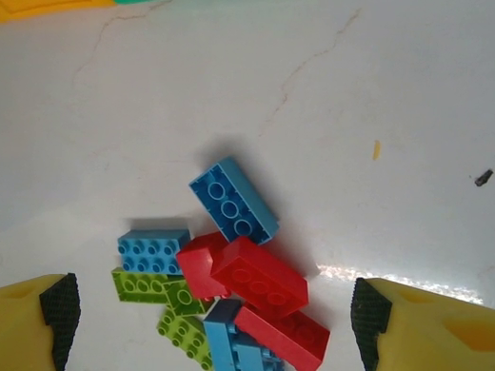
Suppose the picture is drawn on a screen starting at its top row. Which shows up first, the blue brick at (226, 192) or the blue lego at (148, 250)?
The blue brick
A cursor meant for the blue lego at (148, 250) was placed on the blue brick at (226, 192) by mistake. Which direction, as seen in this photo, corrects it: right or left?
Left
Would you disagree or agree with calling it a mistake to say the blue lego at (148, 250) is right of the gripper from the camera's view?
Agree
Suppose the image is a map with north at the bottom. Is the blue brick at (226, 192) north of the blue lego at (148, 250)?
No
